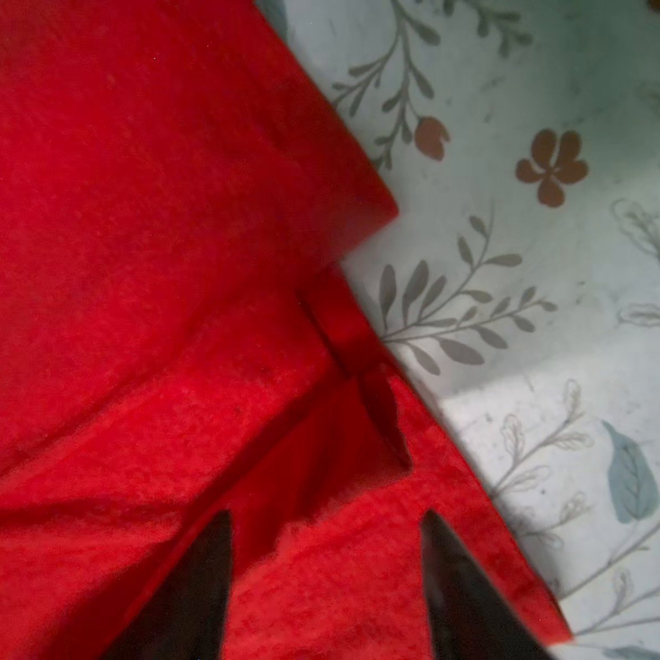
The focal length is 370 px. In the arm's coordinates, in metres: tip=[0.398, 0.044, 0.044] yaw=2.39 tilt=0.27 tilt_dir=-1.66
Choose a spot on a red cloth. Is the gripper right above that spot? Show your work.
Red cloth: pixel (87, 377)
Going straight down, the gripper lands at: (341, 456)
Error right in the image ≈ -0.089 m
Error up in the image ≈ 0.024 m
Image right, in the arm's axes = (cos(yaw), sin(yaw)) = (cos(2.39), sin(2.39)) = (-0.731, 0.683)
Image up, in the arm's axes = (-sin(yaw), cos(yaw)) = (-0.683, -0.731)
Move = error right * image right + error up * image up = -0.089 * (-0.731, 0.683) + 0.024 * (-0.683, -0.731) = (0.049, -0.078) m
Goal = tip + move = (0.398, 0.044) + (0.049, -0.078) = (0.447, -0.034) m
Length of the move = sqrt(0.049^2 + (-0.078)^2) = 0.092 m
Lined up (within 0.02 m)? 0.092 >= 0.02, so no
